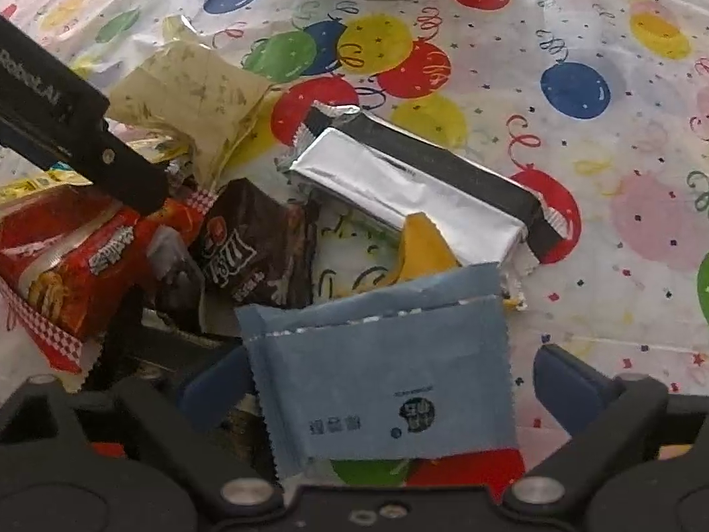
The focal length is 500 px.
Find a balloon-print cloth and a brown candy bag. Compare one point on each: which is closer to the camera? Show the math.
Balloon-print cloth: pixel (697, 134), depth ≈ 23.0 cm
Brown candy bag: pixel (256, 245), depth ≈ 16.6 cm
Depths: 16.6 < 23.0
Closer: brown candy bag
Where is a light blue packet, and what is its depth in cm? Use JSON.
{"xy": [399, 370], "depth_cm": 14.5}
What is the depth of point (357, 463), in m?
0.15
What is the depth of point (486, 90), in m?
0.25
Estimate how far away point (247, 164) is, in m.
0.23
